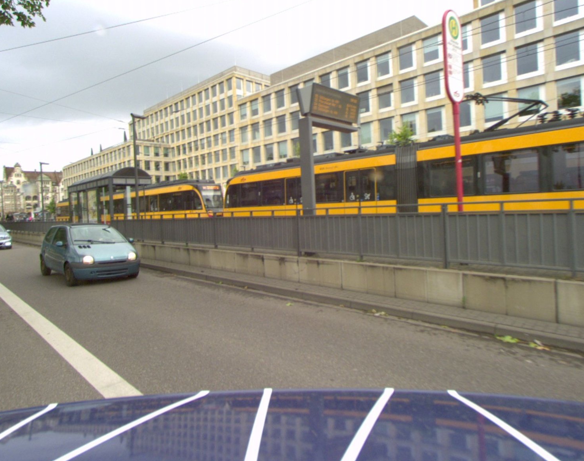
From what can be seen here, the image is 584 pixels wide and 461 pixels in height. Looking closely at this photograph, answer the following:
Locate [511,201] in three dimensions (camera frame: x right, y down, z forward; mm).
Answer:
(6766, -934, 11585)

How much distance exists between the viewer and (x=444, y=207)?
510 inches

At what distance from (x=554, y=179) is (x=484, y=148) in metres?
2.11

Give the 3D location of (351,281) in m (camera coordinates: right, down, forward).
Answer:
(0.99, 0.86, 6.26)

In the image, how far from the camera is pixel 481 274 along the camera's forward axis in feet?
16.5

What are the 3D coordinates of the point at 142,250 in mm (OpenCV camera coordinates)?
(-5071, 682, 11806)

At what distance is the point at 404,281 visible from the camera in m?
5.61

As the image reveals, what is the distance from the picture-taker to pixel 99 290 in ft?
26.5

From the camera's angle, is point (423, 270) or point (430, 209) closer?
point (423, 270)

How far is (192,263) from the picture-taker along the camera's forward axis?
969cm

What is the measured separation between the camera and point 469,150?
12305 mm

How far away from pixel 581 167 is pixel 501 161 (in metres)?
3.45

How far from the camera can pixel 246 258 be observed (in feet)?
27.0

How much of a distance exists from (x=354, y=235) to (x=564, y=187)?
414 inches

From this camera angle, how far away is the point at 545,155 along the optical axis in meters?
11.0

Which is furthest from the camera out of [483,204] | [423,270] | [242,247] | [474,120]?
[474,120]

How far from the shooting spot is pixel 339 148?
149ft

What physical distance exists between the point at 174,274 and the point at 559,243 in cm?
811

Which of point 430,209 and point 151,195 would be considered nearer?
point 430,209

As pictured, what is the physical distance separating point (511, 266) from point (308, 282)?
10.9ft

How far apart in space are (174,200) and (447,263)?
2745cm

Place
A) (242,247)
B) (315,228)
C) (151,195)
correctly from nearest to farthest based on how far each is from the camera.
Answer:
(315,228) < (242,247) < (151,195)

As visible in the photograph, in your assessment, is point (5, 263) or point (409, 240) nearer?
point (409, 240)
